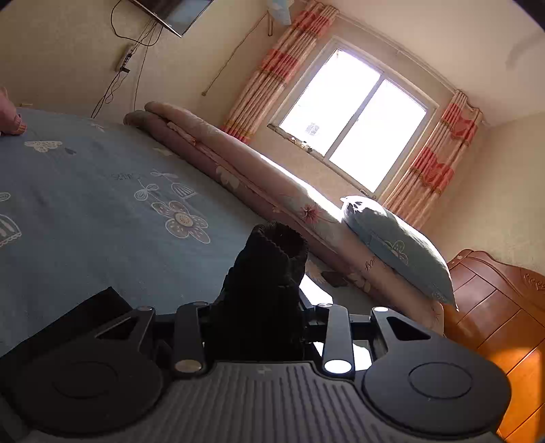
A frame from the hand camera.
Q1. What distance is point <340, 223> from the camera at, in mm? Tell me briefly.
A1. Around 1027 mm.

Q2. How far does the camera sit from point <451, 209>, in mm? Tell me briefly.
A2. About 2074 mm from the camera.

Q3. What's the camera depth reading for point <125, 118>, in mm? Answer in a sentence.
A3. The camera is 1121 mm from point <125, 118>.

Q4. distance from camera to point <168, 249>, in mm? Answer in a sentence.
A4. The camera is 478 mm from point <168, 249>.

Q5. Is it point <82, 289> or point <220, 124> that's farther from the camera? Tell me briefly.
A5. Point <220, 124>.

